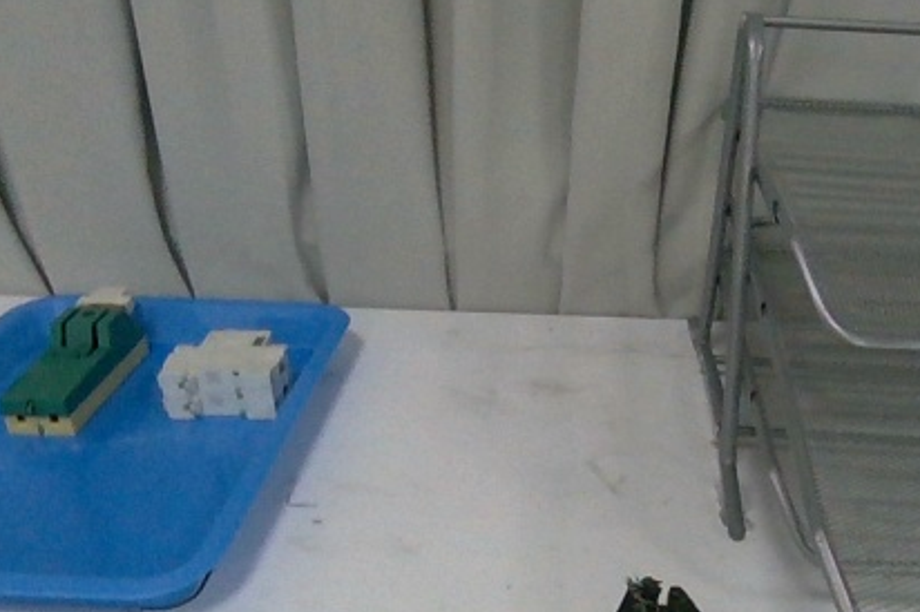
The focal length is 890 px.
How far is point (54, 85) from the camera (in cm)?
64.4
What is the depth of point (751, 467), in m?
0.569
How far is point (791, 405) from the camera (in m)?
0.432
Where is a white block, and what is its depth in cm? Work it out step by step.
Location: (219, 376)
Opposite edges: (159, 372), (291, 376)
Size in the image = sqrt((291 - 159)^2 + (376 - 372)^2) = 132 px
Physical size: about 8.7 cm
Depth = focal length * physical size / size in the image = 890 * 8.7 / 132 = 58.7 cm
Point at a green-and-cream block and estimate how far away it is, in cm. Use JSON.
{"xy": [72, 360], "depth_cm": 62.6}
